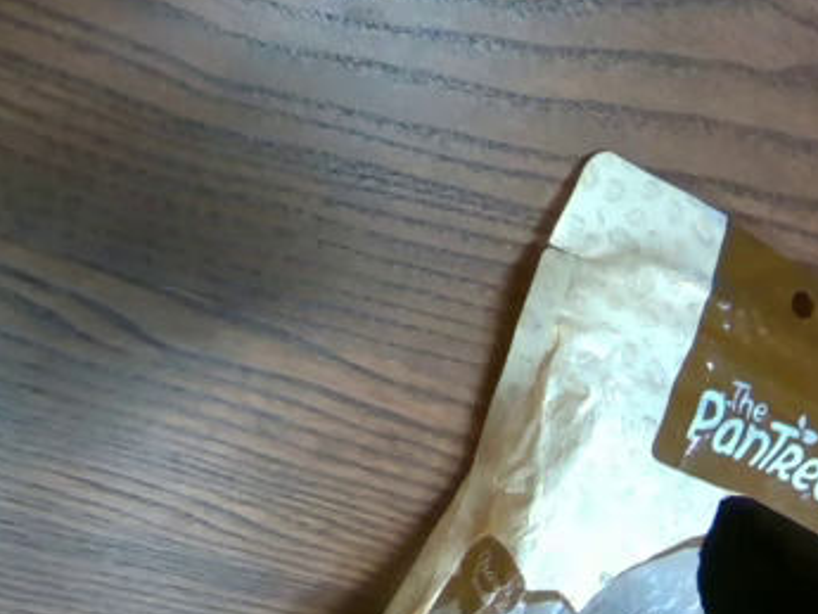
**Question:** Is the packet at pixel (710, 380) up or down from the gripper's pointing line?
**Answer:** down

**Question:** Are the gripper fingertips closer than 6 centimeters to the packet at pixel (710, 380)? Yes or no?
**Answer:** no

